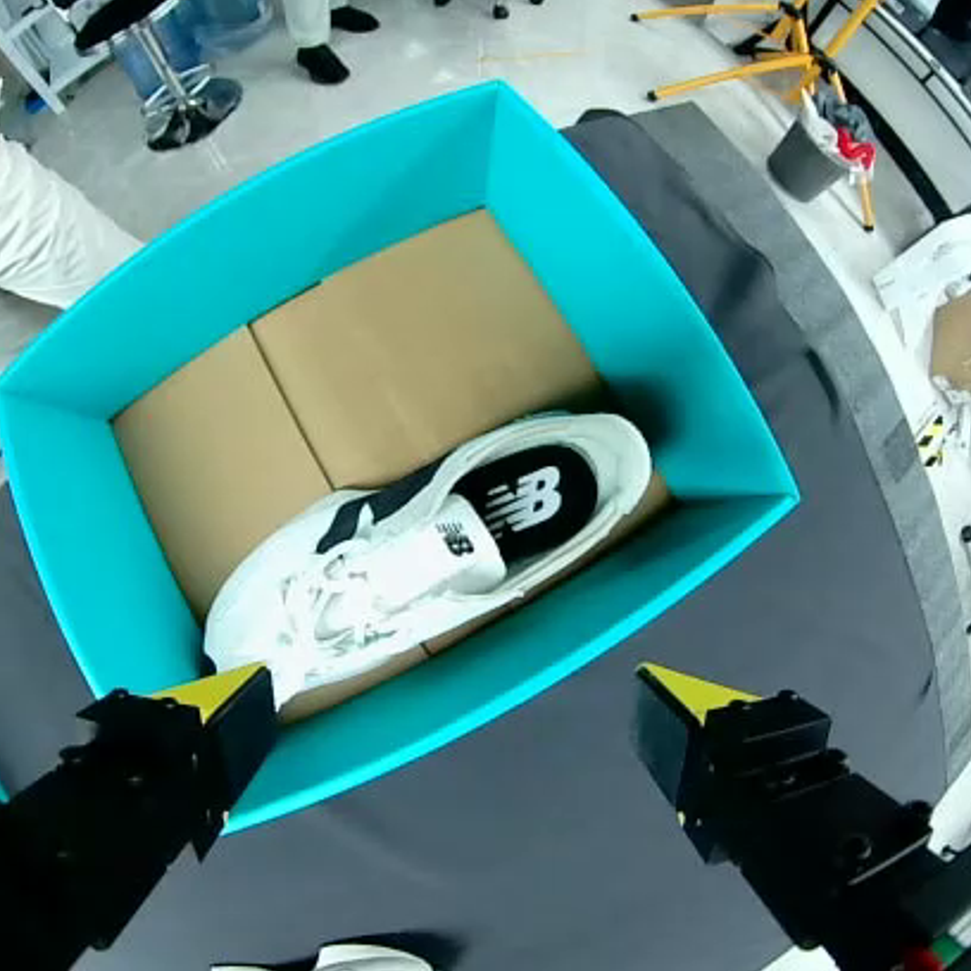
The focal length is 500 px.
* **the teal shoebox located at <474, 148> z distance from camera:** 28.1 cm
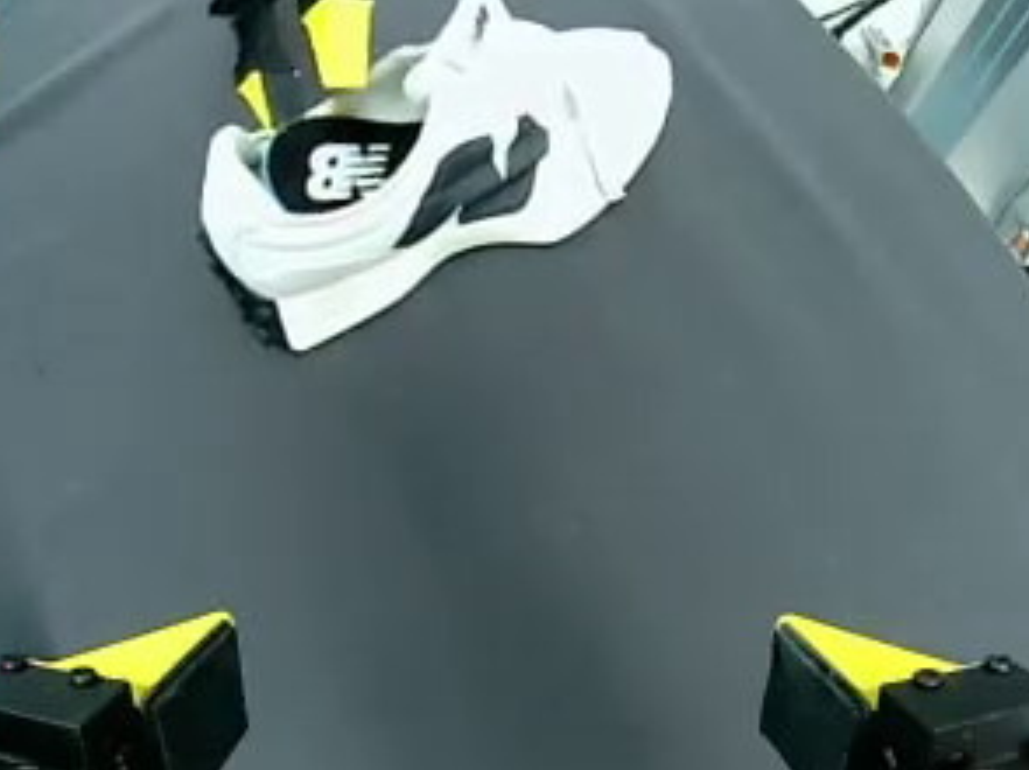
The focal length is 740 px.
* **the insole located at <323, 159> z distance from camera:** 33.9 cm
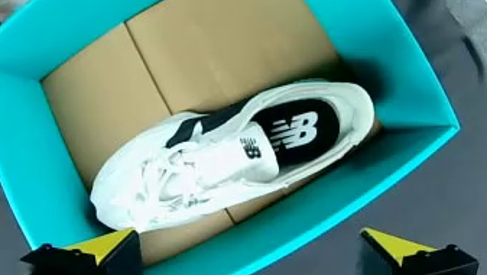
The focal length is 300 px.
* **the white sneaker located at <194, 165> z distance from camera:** 25.3 cm
